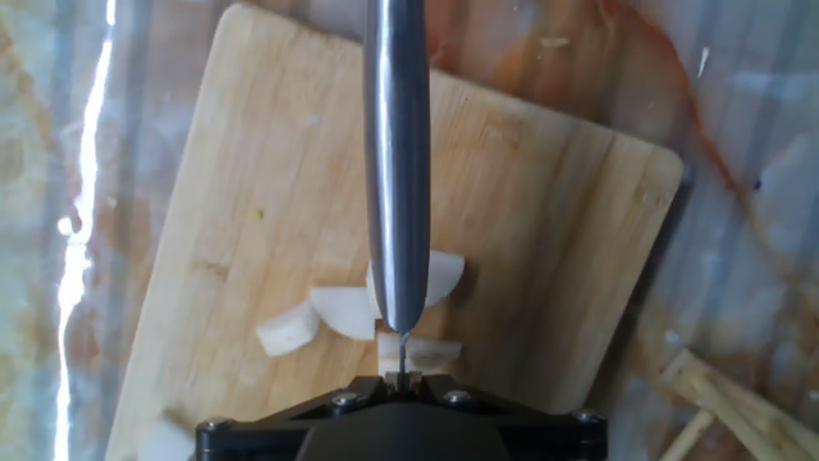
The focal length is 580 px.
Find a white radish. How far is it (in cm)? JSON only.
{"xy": [288, 331], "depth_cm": 28.2}
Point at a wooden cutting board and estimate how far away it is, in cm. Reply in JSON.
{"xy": [553, 187], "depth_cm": 28.4}
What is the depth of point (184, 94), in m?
0.30
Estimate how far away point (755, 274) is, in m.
0.30
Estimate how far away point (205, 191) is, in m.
0.29
